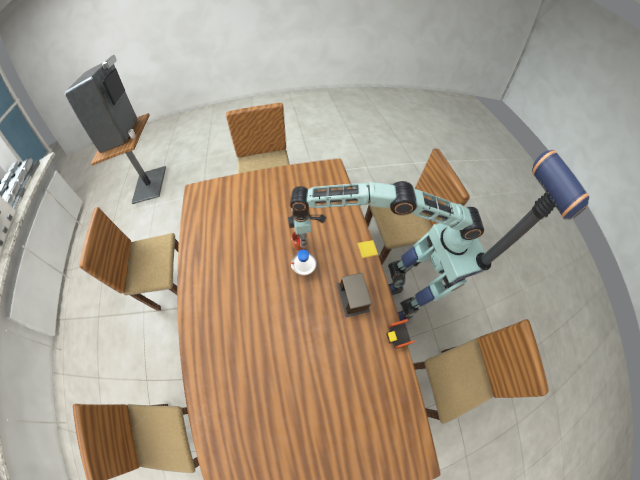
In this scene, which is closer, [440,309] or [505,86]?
[440,309]

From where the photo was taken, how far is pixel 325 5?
241.9 cm

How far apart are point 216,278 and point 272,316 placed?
14.14 inches

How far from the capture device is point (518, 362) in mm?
961

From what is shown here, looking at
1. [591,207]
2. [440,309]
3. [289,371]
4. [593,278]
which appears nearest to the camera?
[289,371]

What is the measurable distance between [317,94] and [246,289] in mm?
3419

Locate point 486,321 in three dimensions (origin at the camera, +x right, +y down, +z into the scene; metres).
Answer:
(1.496, 0.732, 1.885)

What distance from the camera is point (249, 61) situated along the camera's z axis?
2.96 metres

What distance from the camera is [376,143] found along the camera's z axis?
2.95m

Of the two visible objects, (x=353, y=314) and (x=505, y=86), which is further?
(x=505, y=86)

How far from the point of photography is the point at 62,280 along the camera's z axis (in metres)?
1.87

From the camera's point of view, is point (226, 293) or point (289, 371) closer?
point (289, 371)

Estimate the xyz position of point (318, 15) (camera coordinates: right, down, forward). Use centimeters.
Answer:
(-2.0, -305.5, 254.3)

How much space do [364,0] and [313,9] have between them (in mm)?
734

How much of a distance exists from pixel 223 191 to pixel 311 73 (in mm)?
2954

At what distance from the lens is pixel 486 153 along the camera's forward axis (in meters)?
3.06

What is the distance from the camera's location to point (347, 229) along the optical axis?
1.41 m

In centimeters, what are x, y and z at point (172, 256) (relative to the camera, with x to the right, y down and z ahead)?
(-102.9, 11.5, 158.3)

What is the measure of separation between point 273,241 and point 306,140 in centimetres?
197.8

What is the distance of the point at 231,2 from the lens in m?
2.11

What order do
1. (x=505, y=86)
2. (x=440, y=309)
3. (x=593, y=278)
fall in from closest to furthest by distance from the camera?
(x=440, y=309), (x=593, y=278), (x=505, y=86)

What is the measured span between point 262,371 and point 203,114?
11.979 feet

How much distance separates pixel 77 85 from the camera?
3.631 ft
